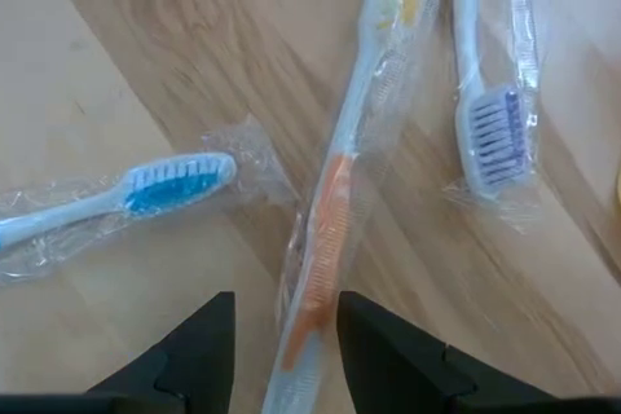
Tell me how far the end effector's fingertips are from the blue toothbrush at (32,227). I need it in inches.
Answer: 2.9
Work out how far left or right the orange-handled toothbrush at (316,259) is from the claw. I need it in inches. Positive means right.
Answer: +0.3
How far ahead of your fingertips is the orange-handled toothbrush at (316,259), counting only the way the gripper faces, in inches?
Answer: 0.6
